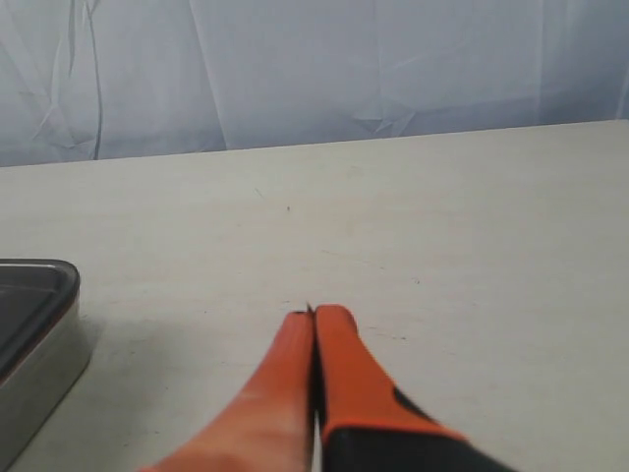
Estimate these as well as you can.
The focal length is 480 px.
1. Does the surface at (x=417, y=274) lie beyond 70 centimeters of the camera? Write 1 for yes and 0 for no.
0
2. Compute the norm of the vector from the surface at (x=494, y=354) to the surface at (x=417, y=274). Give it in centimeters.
10.1 centimeters
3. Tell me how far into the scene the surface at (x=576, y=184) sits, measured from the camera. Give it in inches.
20.9 inches
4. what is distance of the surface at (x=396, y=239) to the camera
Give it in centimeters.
47.5 centimeters
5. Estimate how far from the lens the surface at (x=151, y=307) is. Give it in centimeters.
42.4 centimeters
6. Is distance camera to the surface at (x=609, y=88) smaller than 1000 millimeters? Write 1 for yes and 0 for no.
1
